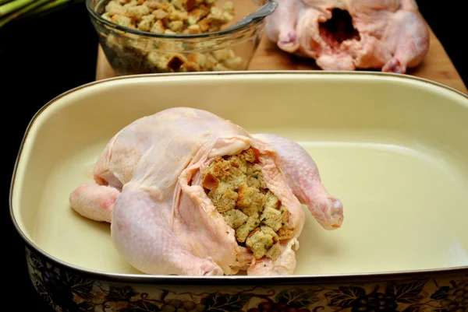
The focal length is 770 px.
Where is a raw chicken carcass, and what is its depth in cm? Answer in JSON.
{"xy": [205, 196], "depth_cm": 63.2}
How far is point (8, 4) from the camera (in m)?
0.838
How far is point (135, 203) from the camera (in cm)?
63.1
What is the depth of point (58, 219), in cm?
70.6
